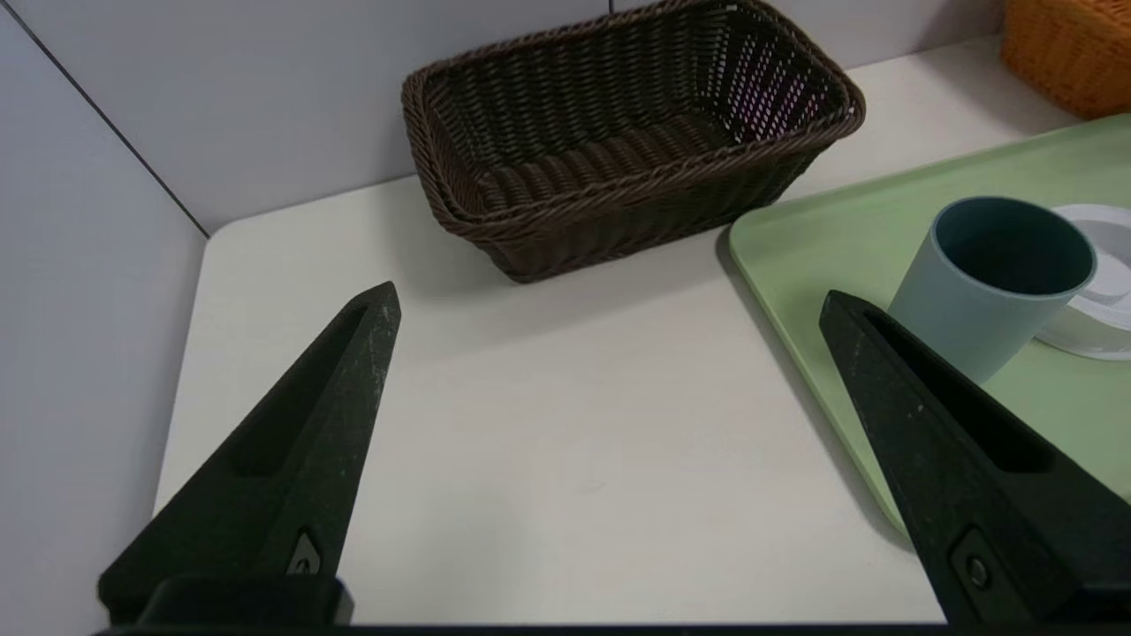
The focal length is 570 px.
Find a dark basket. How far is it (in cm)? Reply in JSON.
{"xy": [622, 126], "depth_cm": 51.9}
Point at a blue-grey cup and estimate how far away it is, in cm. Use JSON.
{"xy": [1003, 266], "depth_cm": 32.0}
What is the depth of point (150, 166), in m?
0.47
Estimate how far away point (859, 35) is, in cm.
54.3
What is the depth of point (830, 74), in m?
0.39
